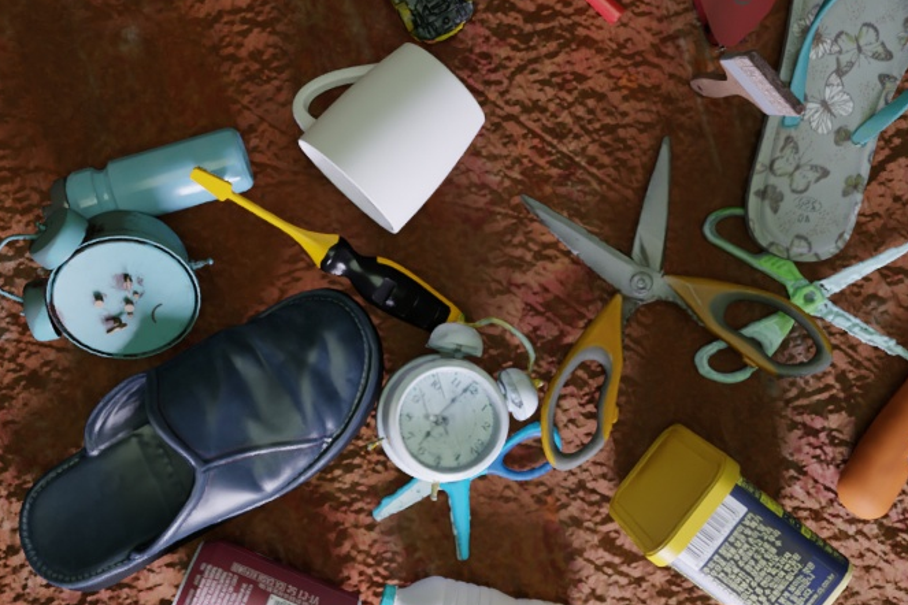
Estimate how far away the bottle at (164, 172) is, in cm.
77.9
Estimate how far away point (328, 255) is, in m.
0.765
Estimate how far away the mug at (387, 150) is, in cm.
77.0
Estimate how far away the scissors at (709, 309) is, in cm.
80.4
